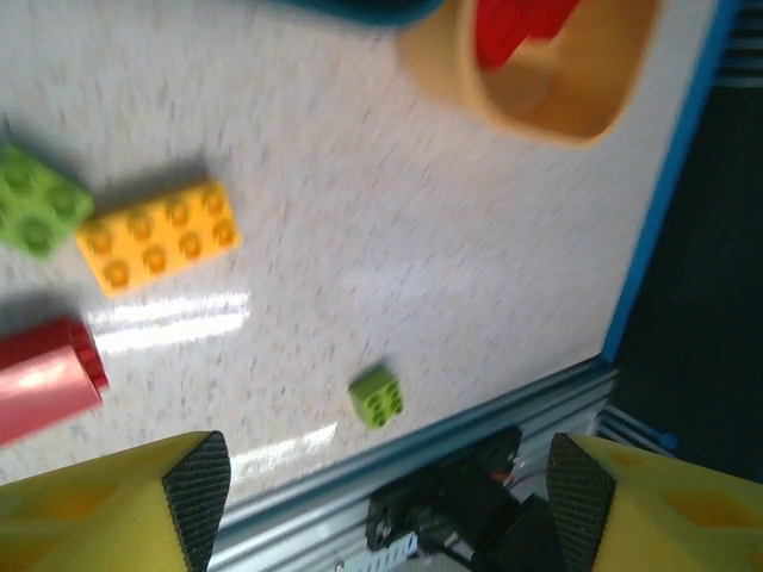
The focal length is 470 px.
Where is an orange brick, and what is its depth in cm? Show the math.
Pixel: (156, 234)
Edges: (88, 263), (232, 211)
Size in the image = sqrt((232 - 88)^2 + (263 - 211)^2) = 153 px
Actual size ≈ 6.3 cm
Depth = focal length * actual size / size in the image = 470 * 6.3 / 153 = 19.4 cm
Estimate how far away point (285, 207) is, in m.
0.253
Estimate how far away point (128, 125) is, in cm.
19.5
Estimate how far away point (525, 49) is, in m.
0.310
